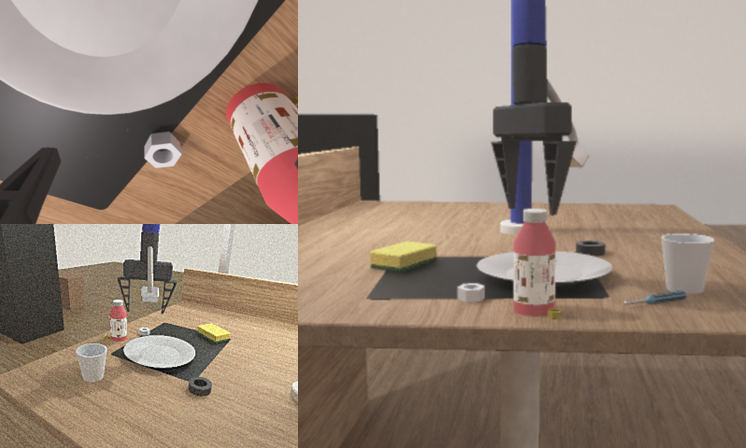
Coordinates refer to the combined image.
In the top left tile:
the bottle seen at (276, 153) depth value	15 cm
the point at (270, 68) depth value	20 cm
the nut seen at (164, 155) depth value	24 cm
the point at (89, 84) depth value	19 cm
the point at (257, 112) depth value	18 cm
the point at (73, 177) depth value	27 cm
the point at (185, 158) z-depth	26 cm
